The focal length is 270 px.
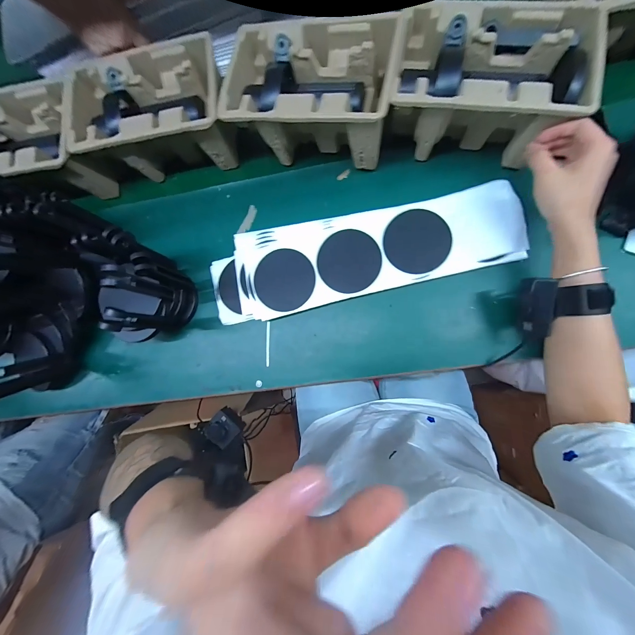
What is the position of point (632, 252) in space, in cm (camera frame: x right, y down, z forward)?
(42.9, -8.9, 36.7)

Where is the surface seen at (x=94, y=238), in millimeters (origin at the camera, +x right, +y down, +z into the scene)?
(-299, -106, 362)

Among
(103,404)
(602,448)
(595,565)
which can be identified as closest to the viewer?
(595,565)

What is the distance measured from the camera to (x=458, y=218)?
1.249 ft

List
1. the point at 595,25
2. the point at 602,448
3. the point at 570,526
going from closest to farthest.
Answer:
the point at 570,526 < the point at 602,448 < the point at 595,25

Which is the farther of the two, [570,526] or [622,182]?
[622,182]

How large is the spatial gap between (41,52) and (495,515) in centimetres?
89.5

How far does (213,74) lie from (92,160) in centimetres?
23.0

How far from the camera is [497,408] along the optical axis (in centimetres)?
93.4

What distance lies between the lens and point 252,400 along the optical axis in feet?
3.10

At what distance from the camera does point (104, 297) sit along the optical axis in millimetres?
408

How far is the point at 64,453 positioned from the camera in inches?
27.50

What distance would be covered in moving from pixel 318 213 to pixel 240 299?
0.694ft

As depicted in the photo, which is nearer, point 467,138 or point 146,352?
point 467,138

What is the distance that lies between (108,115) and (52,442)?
0.78 meters

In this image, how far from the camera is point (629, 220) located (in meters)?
0.37

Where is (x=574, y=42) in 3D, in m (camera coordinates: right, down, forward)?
(0.309, -0.329, 0.323)

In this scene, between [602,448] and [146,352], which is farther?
[146,352]

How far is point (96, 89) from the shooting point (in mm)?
431

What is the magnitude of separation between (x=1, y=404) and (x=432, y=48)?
0.90 m

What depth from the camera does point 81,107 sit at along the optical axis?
0.42 metres

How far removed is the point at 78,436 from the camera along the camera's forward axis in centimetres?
72.0

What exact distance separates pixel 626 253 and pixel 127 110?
78.9 cm
